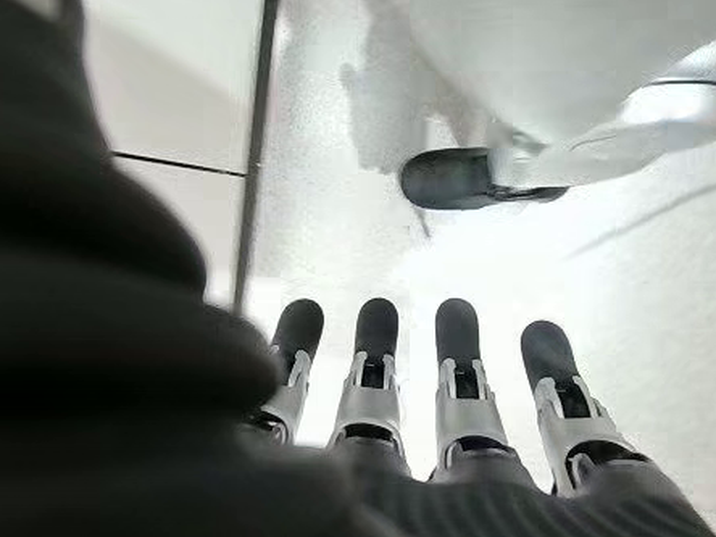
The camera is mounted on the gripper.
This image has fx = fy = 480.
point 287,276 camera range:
23.8 inches.
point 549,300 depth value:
21.9 inches.
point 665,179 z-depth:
20.6 inches.
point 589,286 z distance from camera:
21.5 inches.
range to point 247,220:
22.3 inches.
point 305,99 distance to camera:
22.7 inches.
